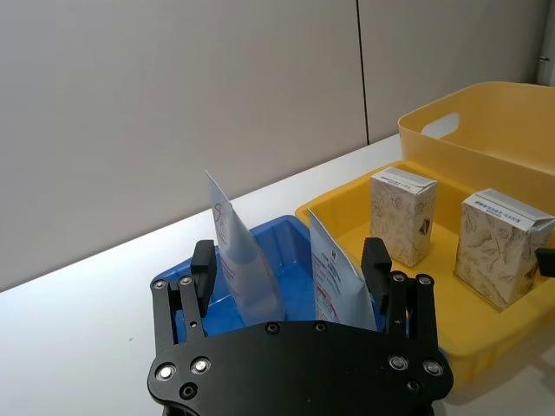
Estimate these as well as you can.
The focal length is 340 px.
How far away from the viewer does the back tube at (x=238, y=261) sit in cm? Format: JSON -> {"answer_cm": 24.9}
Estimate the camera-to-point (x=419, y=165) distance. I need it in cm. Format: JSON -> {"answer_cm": 42.9}
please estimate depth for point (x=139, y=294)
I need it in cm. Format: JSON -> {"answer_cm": 44.3}
